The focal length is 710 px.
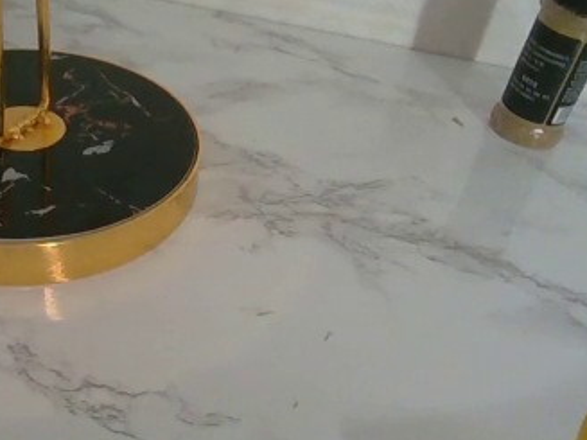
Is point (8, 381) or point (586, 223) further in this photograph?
point (586, 223)

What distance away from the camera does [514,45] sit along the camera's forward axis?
48.4 centimetres

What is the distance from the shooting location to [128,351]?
0.779ft

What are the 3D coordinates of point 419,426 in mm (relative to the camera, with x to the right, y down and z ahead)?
(41, 69, 239)

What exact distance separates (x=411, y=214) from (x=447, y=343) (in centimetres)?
8.0

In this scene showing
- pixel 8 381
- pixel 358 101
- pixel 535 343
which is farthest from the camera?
pixel 358 101

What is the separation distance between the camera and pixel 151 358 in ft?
0.779

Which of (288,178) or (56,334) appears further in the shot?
(288,178)

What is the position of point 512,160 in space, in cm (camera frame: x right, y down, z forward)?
(11.7, -3.2, 39.5)

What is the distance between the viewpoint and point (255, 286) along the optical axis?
10.87 inches

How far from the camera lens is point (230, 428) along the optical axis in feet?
0.730

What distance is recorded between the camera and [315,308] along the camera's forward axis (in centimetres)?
27.4

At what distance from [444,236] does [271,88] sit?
0.142 m

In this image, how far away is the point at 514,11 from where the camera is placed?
18.50 inches

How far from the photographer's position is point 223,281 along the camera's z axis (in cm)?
27.5

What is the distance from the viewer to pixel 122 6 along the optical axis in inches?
18.29

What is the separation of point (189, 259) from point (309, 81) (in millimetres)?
181

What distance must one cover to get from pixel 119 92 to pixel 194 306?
0.126 metres

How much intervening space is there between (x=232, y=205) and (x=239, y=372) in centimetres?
9.5

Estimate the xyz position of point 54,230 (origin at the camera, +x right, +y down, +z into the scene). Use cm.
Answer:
(-8.7, 0.4, 24.8)

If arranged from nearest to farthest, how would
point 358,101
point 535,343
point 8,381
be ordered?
1. point 8,381
2. point 535,343
3. point 358,101

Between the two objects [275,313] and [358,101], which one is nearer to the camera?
[275,313]

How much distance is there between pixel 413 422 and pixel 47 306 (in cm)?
13.3
